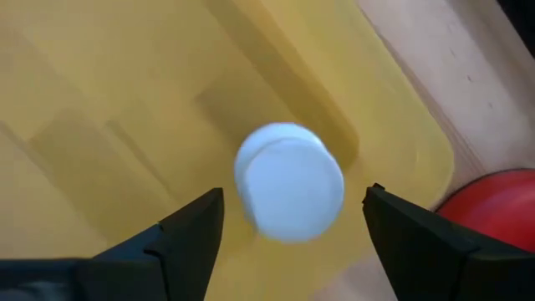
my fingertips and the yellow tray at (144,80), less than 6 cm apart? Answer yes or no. no
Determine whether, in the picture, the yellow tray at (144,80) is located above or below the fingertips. above
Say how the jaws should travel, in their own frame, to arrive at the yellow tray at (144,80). 8.7 cm left, 3.9 cm up, 6.8 cm forward
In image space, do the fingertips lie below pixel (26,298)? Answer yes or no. no
